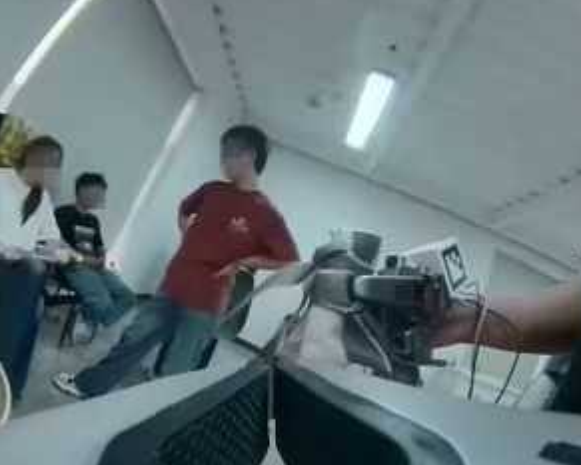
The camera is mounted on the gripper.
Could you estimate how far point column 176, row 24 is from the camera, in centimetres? 226.2
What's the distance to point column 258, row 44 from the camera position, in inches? 106.0
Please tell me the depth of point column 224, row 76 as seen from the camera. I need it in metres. 3.268
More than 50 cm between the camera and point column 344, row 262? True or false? False.
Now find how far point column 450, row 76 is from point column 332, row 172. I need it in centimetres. 210.4
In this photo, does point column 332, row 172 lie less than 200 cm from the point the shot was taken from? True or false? False.
